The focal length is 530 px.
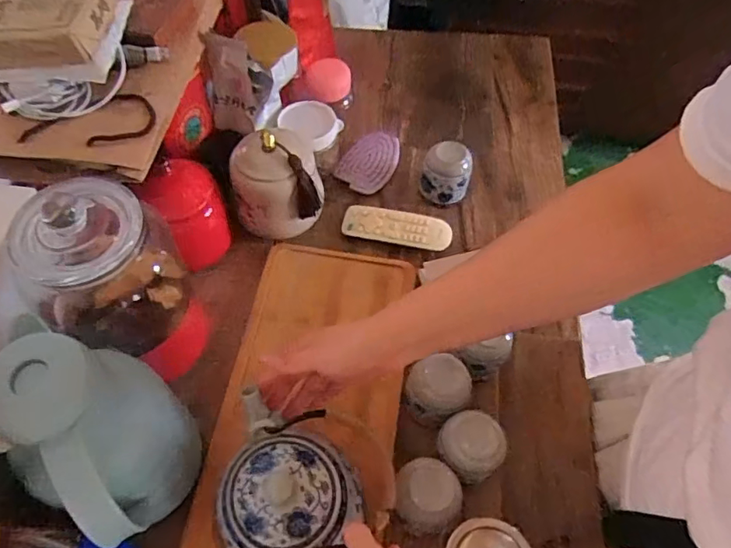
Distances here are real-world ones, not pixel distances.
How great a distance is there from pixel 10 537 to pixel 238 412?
0.241 meters

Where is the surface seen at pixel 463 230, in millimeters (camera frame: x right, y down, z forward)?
(133, -60, 756)

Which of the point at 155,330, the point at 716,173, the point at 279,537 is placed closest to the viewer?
the point at 716,173

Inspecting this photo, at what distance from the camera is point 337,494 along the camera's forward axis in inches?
17.49

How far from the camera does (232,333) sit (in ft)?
2.145

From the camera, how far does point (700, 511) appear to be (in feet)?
1.249

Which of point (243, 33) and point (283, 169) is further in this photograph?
point (243, 33)

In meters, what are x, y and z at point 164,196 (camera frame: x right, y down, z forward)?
(-0.237, -0.091, 0.604)

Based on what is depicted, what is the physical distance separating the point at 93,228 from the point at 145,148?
0.404ft

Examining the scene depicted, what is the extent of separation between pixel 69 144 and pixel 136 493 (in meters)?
0.341

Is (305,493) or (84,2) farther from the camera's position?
(84,2)

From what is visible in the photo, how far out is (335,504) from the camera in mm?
440

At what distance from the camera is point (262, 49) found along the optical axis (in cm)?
79.7

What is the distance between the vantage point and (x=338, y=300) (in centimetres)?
68.0

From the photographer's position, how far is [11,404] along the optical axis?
1.110 ft

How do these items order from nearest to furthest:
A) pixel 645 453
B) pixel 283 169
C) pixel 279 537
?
1. pixel 279 537
2. pixel 645 453
3. pixel 283 169

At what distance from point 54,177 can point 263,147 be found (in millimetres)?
232

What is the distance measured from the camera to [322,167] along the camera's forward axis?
0.788m

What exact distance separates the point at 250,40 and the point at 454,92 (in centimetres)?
34.6

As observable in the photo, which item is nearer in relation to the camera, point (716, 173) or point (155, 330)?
point (716, 173)

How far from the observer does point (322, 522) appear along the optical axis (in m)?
0.429

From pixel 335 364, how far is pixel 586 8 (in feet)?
4.395

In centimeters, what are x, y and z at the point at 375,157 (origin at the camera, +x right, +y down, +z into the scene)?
(1.2, -17.5, 80.7)
